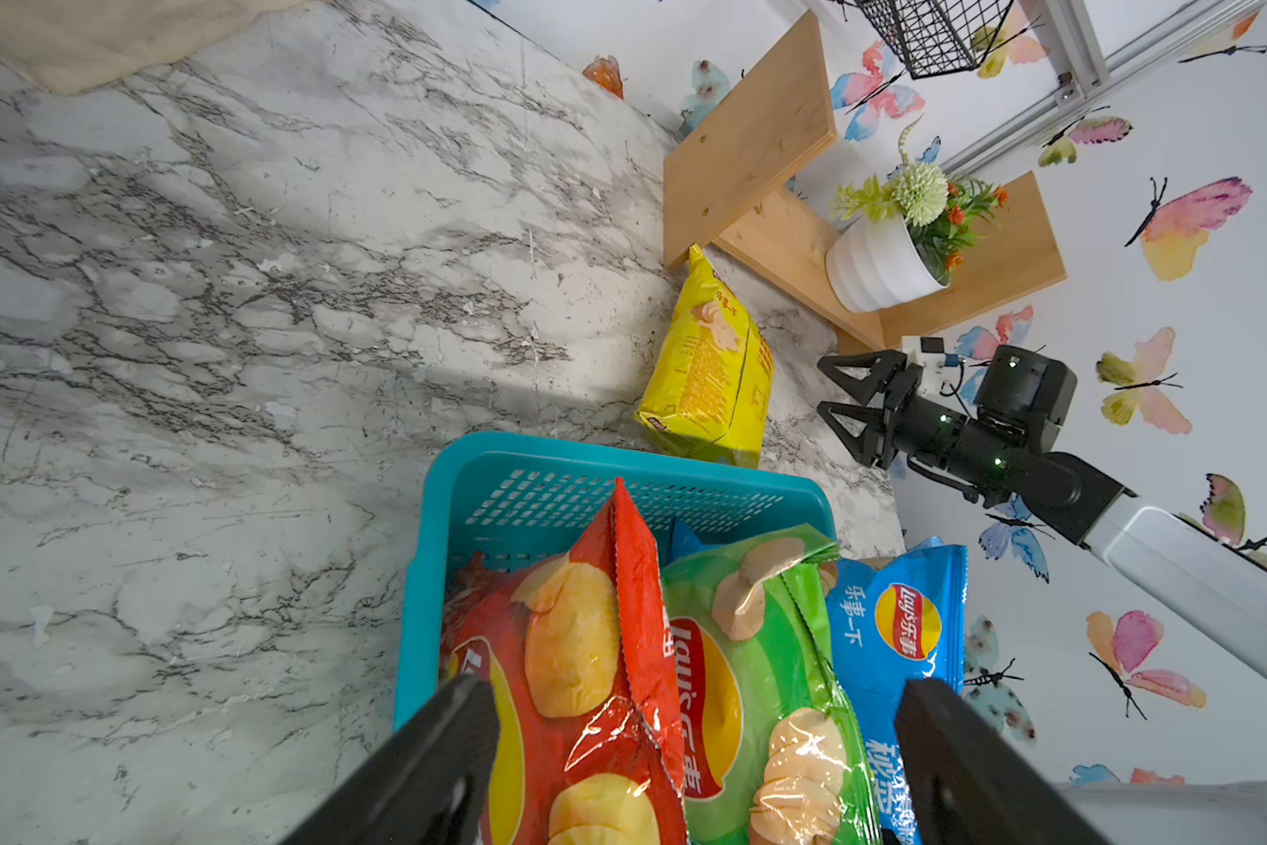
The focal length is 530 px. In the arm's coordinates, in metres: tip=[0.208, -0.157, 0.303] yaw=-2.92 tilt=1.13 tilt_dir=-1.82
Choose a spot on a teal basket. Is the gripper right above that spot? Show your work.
Teal basket: pixel (514, 493)
Where the gripper would land: (320, 694)
Gap right in the image ≈ 0.060 m
Gap up in the image ≈ 0.102 m
Image right, in the arm's axes = (cos(yaw), sin(yaw)) = (cos(-2.92), sin(-2.92)) = (-0.976, -0.220)
Image up, in the arm's axes = (-sin(yaw), cos(yaw)) = (0.220, -0.976)
Move = gap right × image right + gap up × image up = 0.060 × (-0.976, -0.220) + 0.102 × (0.220, -0.976) = (-0.036, -0.113) m
New position = tip + move = (0.208, -0.157) + (-0.036, -0.113) = (0.172, -0.270) m
Length of the move = √((-0.036)² + (-0.113)²) = 0.119 m
Lined up (within 0.02 m)? 0.119 ≥ 0.02, so no
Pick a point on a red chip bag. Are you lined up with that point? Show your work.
Red chip bag: pixel (556, 629)
Where the gripper would land: (320, 694)
Gap right in the image ≈ 0.028 m
Gap up in the image ≈ 0.019 m
Image right, in the arm's axes = (cos(yaw), sin(yaw)) = (cos(-2.92), sin(-2.92)) = (-0.976, -0.220)
Image up, in the arm's axes = (-sin(yaw), cos(yaw)) = (0.220, -0.976)
Move = gap right × image right + gap up × image up = 0.028 × (-0.976, -0.220) + 0.019 × (0.220, -0.976) = (-0.023, -0.025) m
New position = tip + move = (0.208, -0.157) + (-0.023, -0.025) = (0.185, -0.182) m
Length of the move = √((-0.023)² + (-0.025)²) = 0.034 m
Lined up (within 0.02 m)? 0.034 ≥ 0.02, so no
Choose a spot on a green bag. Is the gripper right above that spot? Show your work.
Green bag: pixel (774, 746)
Where the gripper would land: (320, 694)
Gap right in the image ≈ 0.145 m
Gap up in the image ≈ -0.020 m
Image right, in the arm's axes = (cos(yaw), sin(yaw)) = (cos(-2.92), sin(-2.92)) = (-0.976, -0.220)
Image up, in the arm's axes = (-sin(yaw), cos(yaw)) = (0.220, -0.976)
Move = gap right × image right + gap up × image up = 0.145 × (-0.976, -0.220) + (-0.020) × (0.220, -0.976) = (-0.146, -0.012) m
New position = tip + move = (0.208, -0.157) + (-0.146, -0.012) = (0.062, -0.169) m
Length of the move = √((-0.146)² + (-0.012)²) = 0.146 m
Lined up (within 0.02 m)? 0.146 ≥ 0.02, so no
